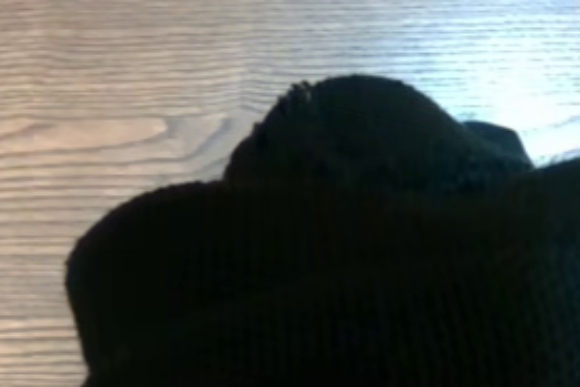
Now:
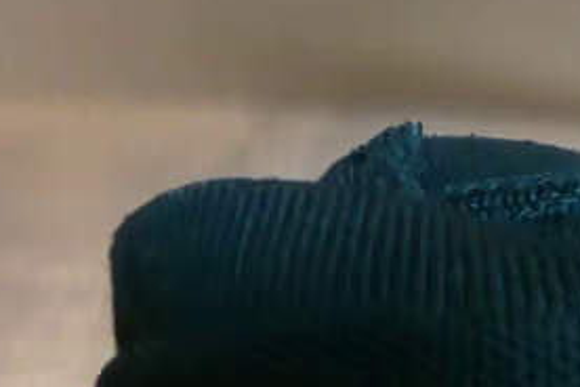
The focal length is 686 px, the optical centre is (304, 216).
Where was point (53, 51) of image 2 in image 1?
out of view
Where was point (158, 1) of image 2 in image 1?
out of view
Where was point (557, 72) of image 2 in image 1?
out of view
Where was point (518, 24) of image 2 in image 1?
out of view
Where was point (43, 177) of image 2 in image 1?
out of view
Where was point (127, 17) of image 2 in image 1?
out of view
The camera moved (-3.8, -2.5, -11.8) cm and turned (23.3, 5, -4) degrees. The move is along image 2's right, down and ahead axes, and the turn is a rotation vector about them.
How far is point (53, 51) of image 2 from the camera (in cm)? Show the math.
Match in image 1: out of view, so can't triangulate
Estimated depth: about 56.0 cm
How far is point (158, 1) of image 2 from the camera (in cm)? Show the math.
Match in image 1: out of view, so can't triangulate
Estimated depth: about 49.4 cm
